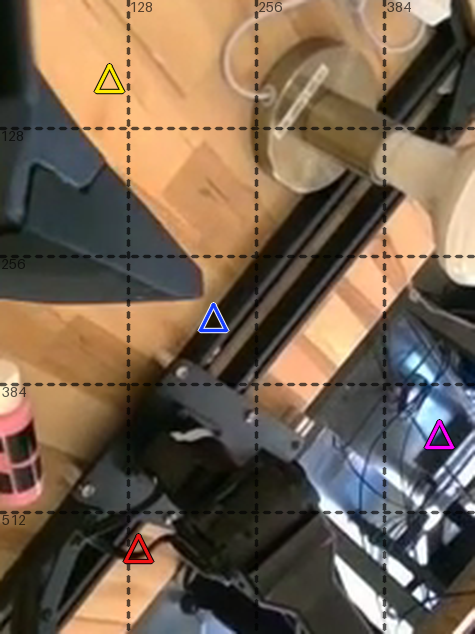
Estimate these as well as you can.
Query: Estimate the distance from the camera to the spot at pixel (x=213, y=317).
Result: 57.8cm
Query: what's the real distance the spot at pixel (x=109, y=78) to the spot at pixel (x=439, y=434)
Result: 256.2cm
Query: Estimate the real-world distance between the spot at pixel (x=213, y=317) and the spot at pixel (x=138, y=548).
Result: 22.6cm
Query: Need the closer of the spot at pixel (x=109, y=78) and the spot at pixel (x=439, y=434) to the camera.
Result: the spot at pixel (x=109, y=78)
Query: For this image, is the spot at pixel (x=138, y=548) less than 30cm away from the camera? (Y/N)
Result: N
